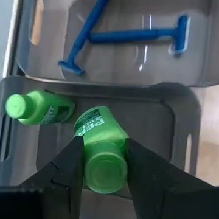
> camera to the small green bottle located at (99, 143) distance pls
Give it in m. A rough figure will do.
0.10
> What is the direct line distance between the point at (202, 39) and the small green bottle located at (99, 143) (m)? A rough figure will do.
0.19
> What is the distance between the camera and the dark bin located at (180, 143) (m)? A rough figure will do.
0.23
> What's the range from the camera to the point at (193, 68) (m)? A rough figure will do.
0.23
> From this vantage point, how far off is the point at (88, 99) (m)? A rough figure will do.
0.25
